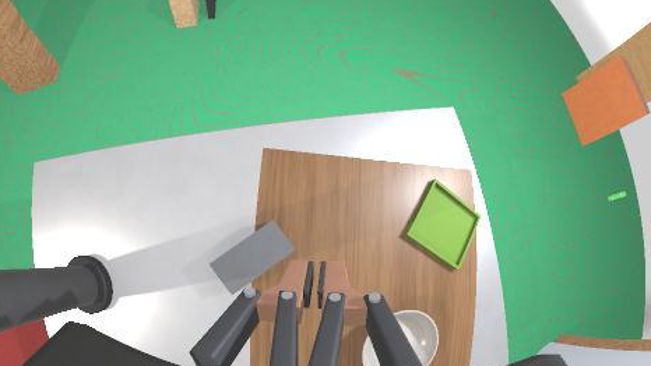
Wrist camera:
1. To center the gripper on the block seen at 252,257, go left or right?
left
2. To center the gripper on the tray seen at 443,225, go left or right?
right
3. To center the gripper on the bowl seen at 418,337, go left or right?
right
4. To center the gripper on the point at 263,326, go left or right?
left
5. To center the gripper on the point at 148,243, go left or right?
left
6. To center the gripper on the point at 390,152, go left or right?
right
